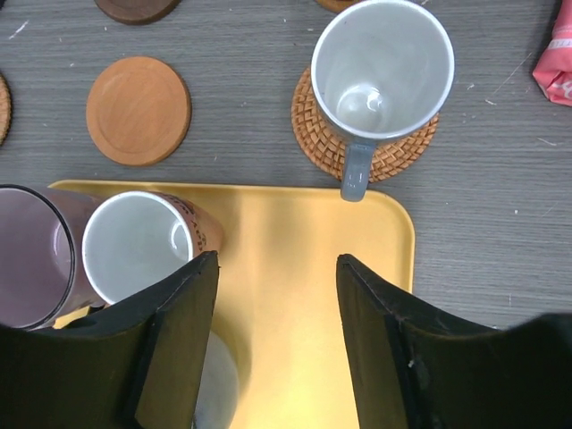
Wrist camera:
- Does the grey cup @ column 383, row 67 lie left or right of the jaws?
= right
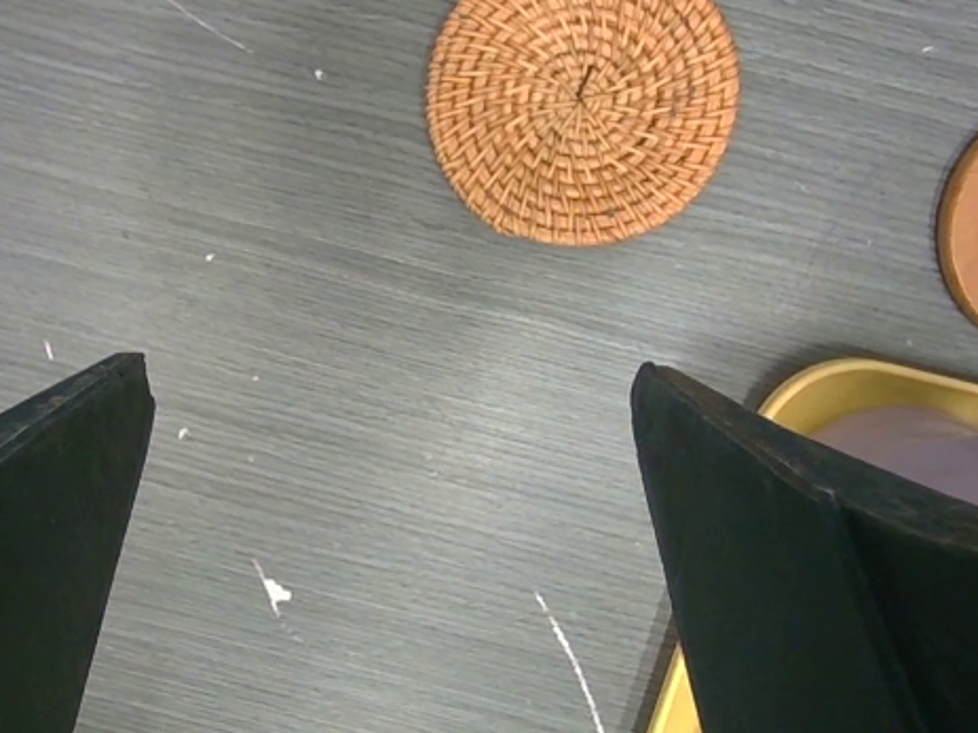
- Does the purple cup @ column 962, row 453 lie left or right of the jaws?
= right
